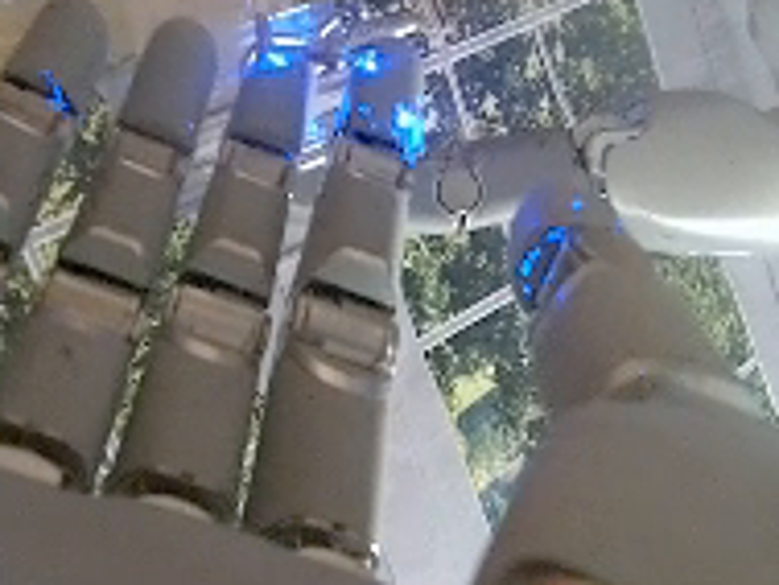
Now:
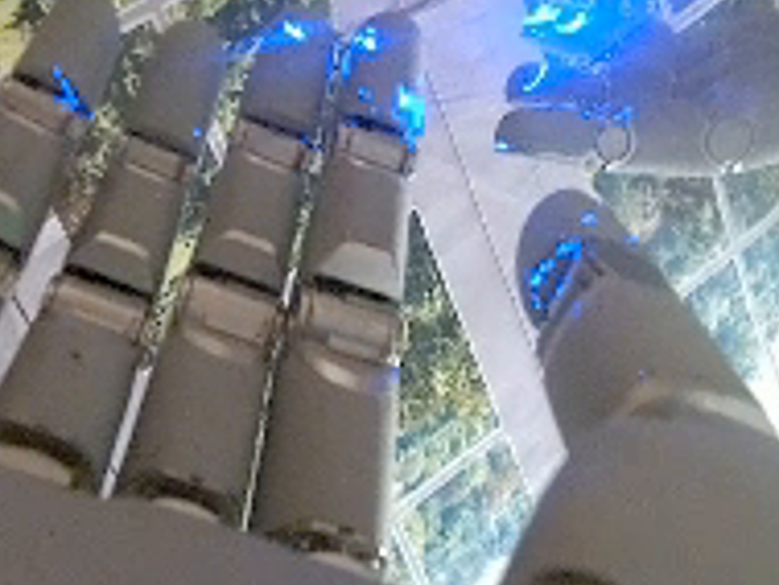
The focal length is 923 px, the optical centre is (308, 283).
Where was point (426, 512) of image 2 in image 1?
out of view
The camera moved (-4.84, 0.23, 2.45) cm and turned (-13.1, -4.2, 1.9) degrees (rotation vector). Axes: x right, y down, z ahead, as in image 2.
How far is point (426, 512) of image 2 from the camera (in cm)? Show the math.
Same point in image 1: out of view, so can't triangulate
Depth by eye ≈ 72.3 cm
